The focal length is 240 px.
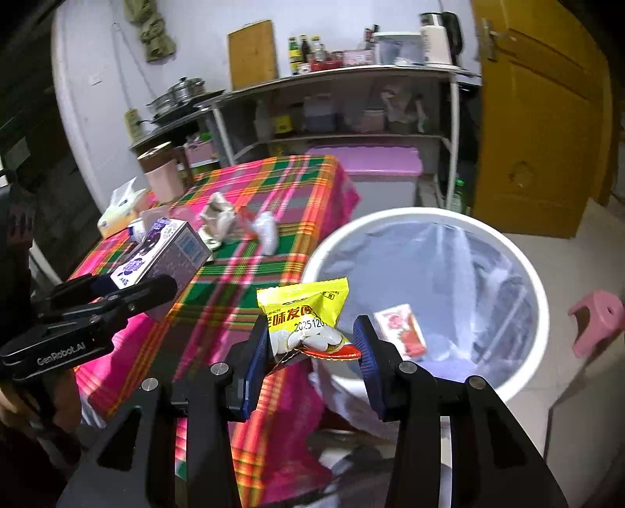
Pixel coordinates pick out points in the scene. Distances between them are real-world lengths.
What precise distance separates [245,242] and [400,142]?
1.089 metres

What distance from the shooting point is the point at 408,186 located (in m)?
0.843

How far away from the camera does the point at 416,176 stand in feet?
2.621

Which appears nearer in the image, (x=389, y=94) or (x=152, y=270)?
(x=152, y=270)

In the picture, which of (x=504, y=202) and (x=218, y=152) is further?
(x=218, y=152)

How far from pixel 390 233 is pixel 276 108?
1158mm

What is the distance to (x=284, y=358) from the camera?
0.328 feet

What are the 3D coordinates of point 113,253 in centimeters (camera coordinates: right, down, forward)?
(-40.7, -2.0, 37.2)

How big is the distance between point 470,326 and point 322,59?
1219 millimetres

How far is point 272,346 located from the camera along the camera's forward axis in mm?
101

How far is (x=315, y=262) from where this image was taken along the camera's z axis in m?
0.235

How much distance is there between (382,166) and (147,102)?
62.33 inches

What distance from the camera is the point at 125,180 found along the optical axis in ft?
3.653

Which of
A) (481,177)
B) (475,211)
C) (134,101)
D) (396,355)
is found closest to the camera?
(396,355)

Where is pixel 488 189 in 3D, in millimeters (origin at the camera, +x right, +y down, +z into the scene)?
(763, -316, 789)

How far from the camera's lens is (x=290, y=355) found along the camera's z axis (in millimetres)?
100

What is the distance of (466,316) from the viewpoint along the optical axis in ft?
0.878
